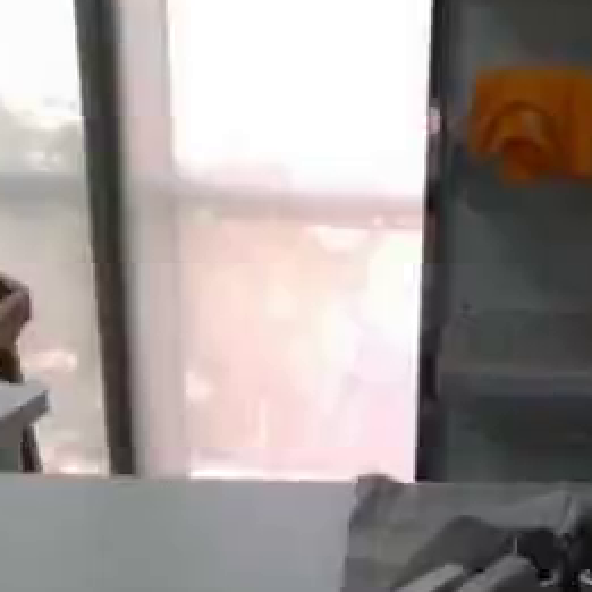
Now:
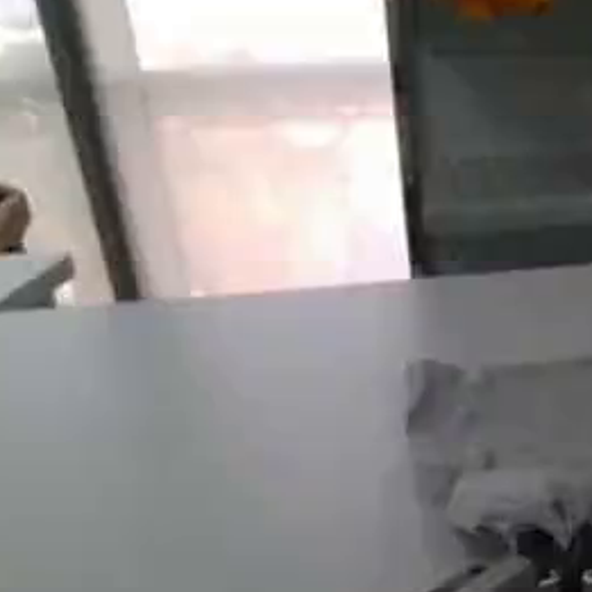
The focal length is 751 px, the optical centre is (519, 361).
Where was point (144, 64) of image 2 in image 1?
[178, 172]
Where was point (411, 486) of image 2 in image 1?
out of view
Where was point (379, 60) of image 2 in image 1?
[413, 196]
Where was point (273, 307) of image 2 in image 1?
[254, 508]
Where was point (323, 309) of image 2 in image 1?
[311, 520]
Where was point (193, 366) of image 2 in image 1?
out of view
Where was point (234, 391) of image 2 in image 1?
out of view
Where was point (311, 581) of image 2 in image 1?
out of view
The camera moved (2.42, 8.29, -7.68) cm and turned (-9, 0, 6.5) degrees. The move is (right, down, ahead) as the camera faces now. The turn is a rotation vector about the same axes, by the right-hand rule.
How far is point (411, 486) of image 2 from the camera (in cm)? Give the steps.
In image 1: out of view, so can't triangulate
Estimated depth ~ 35.7 cm
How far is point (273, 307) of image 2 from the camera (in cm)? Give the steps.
In image 1: (254, 508)
Lens distortion: small
With the camera's turn undone = (254, 508) rotated by (9, 0, -6.5) degrees = (271, 417)
Shift in y = 417 - 307 = 110 px
Pixels from centre = 417 - 361 = 56 px
Depth = (focal length * move down - pixels from centre * move ahead) / shift = (751 * 8.29 - 56 * (-7.68)) / 110 = (6225.79 - (-430.08)) / 110 = 6655.87 / 110 = 60.5 cm
